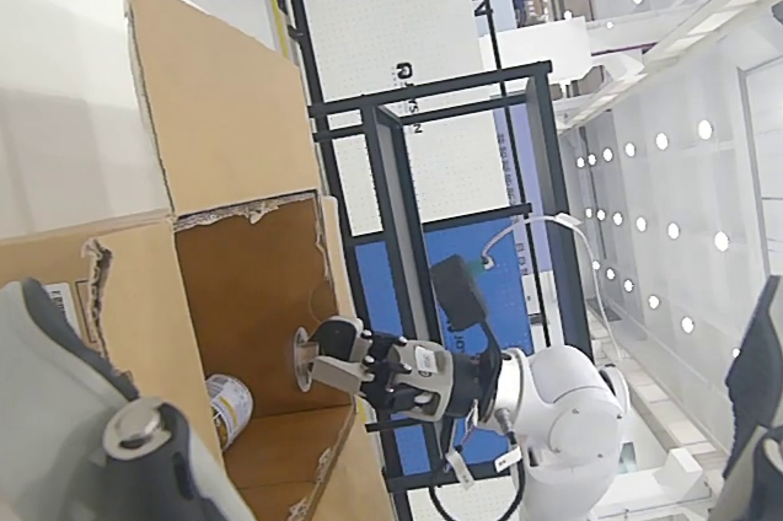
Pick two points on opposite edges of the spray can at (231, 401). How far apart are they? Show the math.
True size ≈ 5.6 cm
Edge pixels: (225, 374), (238, 433)
Size in pixels = √((238 − 225)² + (433 − 374)²) = 60 px
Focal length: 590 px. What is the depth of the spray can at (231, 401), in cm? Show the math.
Distance = focal length × true size / size in pixels = 590 × 5.6 / 60 = 55.1 cm
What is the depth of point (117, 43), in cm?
54.8
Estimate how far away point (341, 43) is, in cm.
330.1
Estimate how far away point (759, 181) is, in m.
5.624
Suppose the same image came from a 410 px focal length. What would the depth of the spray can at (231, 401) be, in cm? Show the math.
Distance = focal length × true size / size in pixels = 410 × 5.6 / 60 = 38.3 cm
